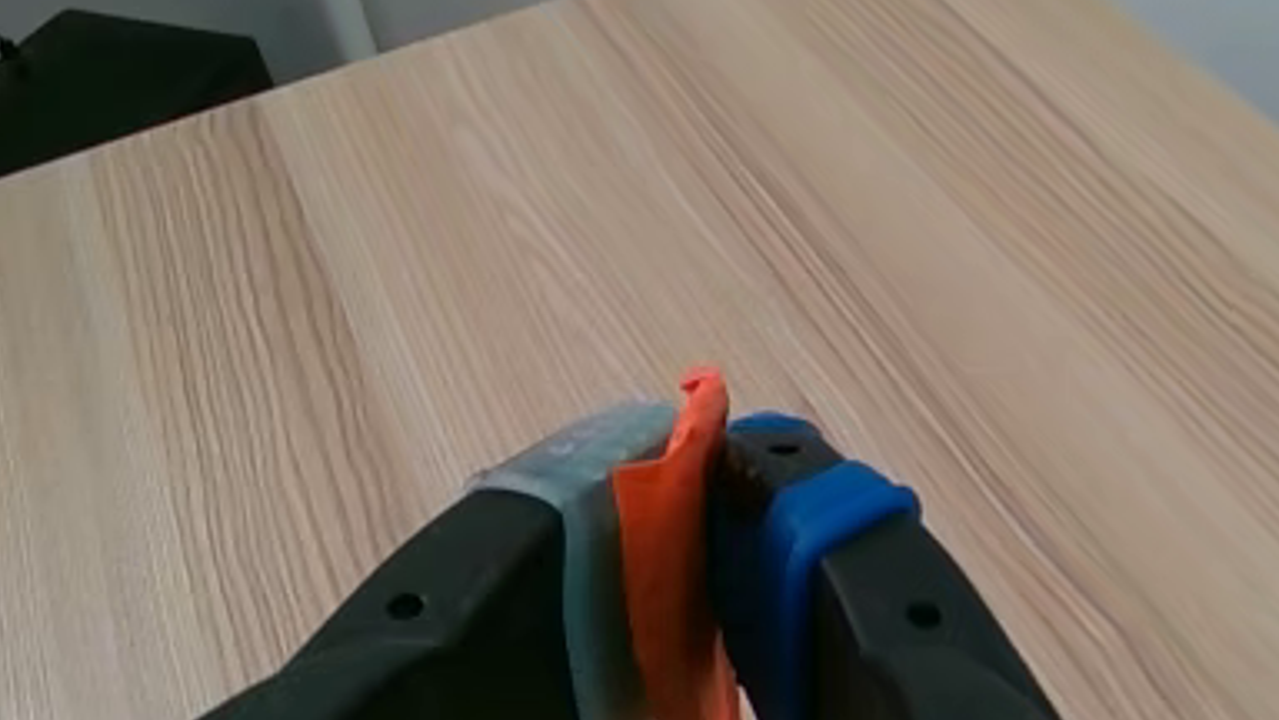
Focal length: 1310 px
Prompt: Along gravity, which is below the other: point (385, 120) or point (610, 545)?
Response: Point (385, 120) is lower.

